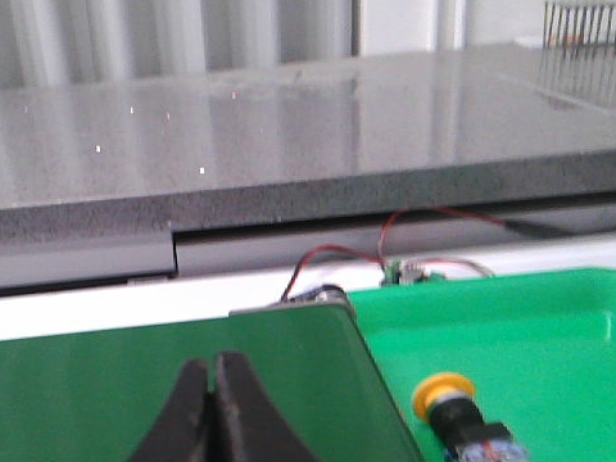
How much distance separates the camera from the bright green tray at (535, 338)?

44.7 centimetres

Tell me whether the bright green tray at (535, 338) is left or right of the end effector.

right

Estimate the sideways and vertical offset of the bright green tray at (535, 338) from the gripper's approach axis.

right: 22.9 centimetres, down: 15.5 centimetres

